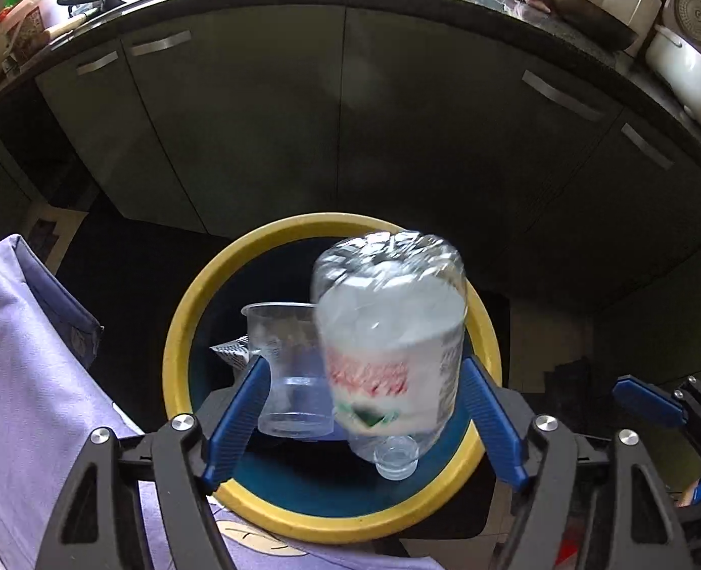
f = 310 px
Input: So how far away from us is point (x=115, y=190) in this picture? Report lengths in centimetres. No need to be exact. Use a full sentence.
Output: Along the camera's viewing axis, point (x=115, y=190) is 76 centimeters out.
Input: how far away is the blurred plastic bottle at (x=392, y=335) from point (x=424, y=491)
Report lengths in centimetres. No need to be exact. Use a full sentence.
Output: As the crow flies, point (x=424, y=491) to the blurred plastic bottle at (x=392, y=335) is 13 centimeters.
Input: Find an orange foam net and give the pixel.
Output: I don't see the orange foam net anywhere in the frame.
